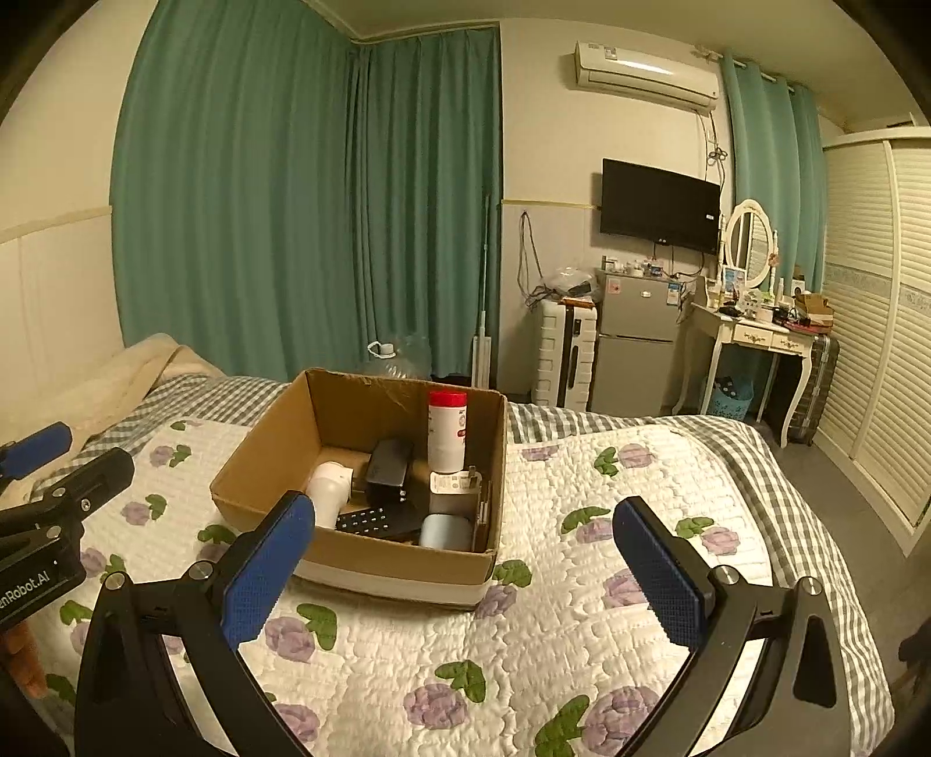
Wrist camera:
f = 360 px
If this photo were rotated 360 degrees, which side would the small fridge @ column 638, row 324 be on, left or right?
A. left
B. right
B.
If the photo is cropped starting at the lower edge, would the white bottle @ column 447, row 403 be removed before the white charger block @ column 441, row 532?
A. no
B. yes
A.
